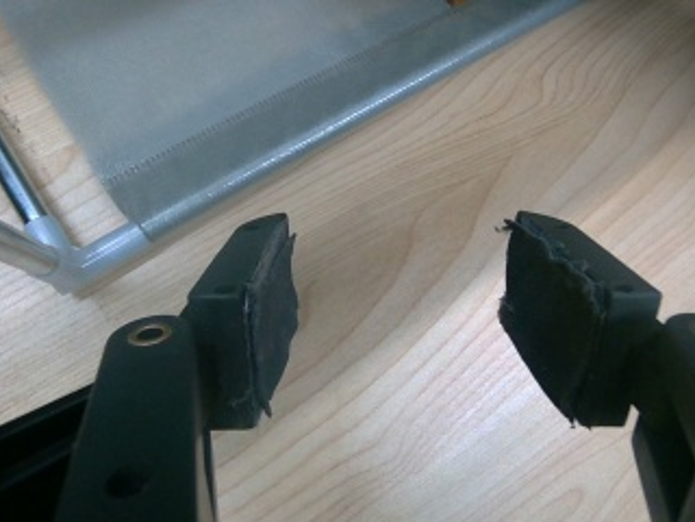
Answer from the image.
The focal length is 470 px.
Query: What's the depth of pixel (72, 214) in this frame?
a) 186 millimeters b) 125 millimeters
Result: a) 186 millimeters
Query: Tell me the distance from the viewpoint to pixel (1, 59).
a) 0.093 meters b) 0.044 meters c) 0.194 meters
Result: c) 0.194 meters
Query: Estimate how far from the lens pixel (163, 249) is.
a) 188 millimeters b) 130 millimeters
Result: a) 188 millimeters
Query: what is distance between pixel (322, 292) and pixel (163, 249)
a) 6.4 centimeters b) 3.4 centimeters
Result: a) 6.4 centimeters
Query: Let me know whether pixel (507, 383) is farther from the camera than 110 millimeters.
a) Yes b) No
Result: a) Yes
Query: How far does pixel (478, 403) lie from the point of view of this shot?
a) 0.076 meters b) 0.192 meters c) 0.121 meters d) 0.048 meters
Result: b) 0.192 meters
